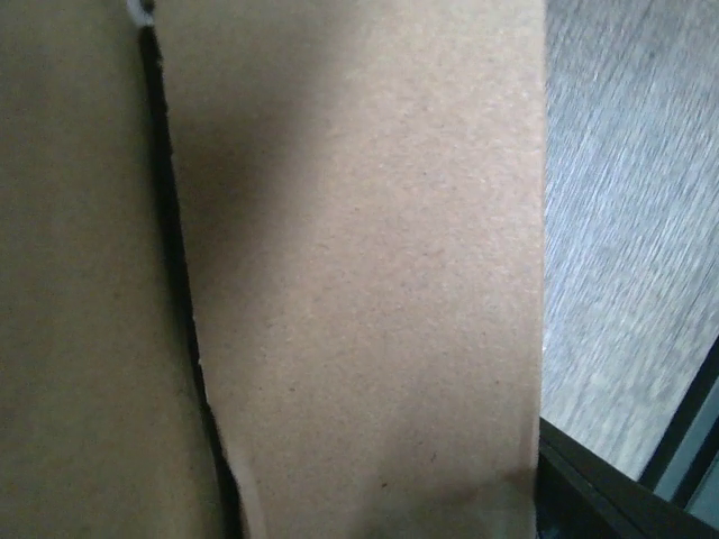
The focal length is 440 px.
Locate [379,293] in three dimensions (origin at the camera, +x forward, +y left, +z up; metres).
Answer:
(0.061, -0.002, -0.003)

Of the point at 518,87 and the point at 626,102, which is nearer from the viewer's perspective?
the point at 518,87

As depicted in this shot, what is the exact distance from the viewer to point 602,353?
170 mm

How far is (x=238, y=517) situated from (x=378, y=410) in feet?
0.091

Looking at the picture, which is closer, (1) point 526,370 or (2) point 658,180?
(1) point 526,370

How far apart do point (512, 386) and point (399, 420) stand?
1.8 cm

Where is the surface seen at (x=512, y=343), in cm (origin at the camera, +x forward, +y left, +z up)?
(6.5, -2.2, -1.0)

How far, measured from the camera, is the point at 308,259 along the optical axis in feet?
0.195

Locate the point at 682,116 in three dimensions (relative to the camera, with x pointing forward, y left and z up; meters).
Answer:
(0.154, -0.113, 0.056)

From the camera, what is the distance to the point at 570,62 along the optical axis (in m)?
0.148

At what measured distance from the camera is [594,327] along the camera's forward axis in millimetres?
168

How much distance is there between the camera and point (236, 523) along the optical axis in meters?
0.068

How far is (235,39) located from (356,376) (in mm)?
47

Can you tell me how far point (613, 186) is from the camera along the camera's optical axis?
6.21 inches

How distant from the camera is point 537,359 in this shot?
0.066 metres

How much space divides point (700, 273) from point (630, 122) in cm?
6.4

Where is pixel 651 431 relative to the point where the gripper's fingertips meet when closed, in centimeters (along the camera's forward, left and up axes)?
(8.3, -11.7, -3.0)

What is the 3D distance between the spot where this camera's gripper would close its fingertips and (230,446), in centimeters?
3.8

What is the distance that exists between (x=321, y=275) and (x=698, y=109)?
16.6 cm

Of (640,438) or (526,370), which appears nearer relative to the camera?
(526,370)

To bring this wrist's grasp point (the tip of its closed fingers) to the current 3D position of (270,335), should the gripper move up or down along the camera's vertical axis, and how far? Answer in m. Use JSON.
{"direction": "up", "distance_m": 0.026}

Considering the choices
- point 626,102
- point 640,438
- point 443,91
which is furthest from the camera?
point 640,438

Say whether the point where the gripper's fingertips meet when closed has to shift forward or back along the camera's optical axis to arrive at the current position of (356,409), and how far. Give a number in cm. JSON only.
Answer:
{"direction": "back", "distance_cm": 3.1}

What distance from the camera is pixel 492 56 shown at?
5.8 centimetres

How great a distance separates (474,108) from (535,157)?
11 mm

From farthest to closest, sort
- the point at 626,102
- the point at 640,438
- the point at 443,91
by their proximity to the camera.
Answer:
the point at 640,438 → the point at 626,102 → the point at 443,91

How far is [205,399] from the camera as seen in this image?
0.064 metres
